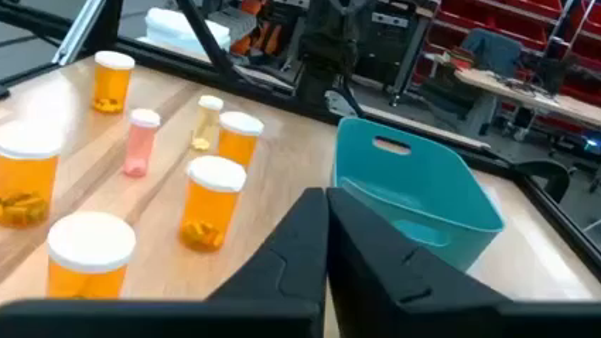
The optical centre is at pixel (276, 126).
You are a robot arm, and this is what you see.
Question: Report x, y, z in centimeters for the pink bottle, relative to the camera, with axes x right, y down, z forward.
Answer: (-12.3, -0.8, 42.1)

